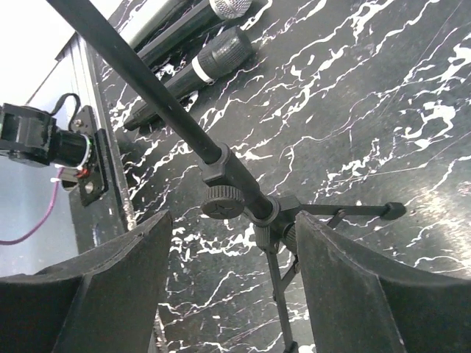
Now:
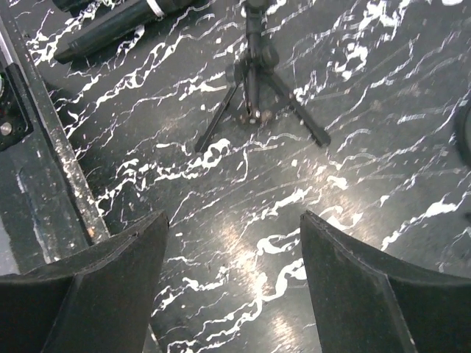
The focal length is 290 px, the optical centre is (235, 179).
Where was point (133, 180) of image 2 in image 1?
[179, 249]
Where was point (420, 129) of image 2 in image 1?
out of view
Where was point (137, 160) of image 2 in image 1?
[183, 229]
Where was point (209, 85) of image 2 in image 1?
[254, 153]
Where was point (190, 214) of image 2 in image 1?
[228, 296]
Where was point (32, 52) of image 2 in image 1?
[112, 119]
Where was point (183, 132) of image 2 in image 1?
hidden
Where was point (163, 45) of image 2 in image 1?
[213, 110]
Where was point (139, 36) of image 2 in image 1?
[193, 101]
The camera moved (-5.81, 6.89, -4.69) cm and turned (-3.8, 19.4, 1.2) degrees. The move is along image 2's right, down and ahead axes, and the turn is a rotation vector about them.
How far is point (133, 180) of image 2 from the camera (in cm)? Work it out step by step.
Same point in image 1: (179, 249)
Lens distortion: small
With the camera's turn undone = (179, 249) rotated by (3.8, -19.4, -1.2) degrees = (69, 239)
Parallax in x = 69 - 133 = -64 px
Pixels from centre = 69 - 235 = -166 px
Depth = (focal length * move right - pixels from centre * move ahead) / parallax = (290 * (-5.81) - (-166) * (-4.69)) / (-64) = (-1684.9 - 778.54) / (-64) = -2463.44 / (-64) = 38.5 cm
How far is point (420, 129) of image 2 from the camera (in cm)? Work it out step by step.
Same point in image 1: out of view, so can't triangulate
Estimated depth ≈ 30.6 cm
